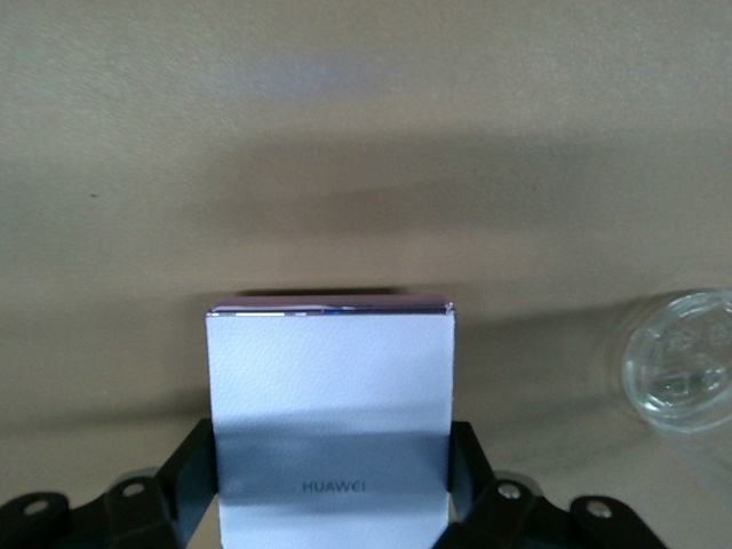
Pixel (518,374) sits 17.2 centimeters from the camera.
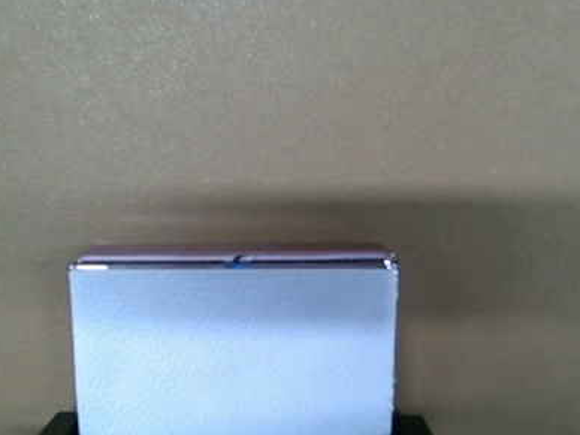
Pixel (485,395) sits 15.0 centimeters from the camera.
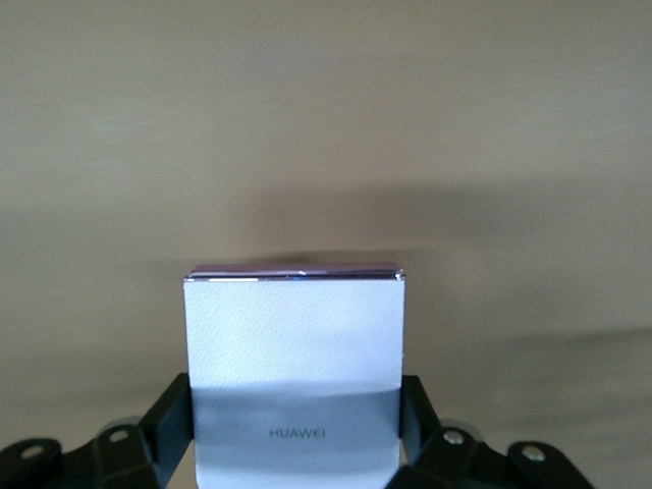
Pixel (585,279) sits 20.3 centimeters from the camera.
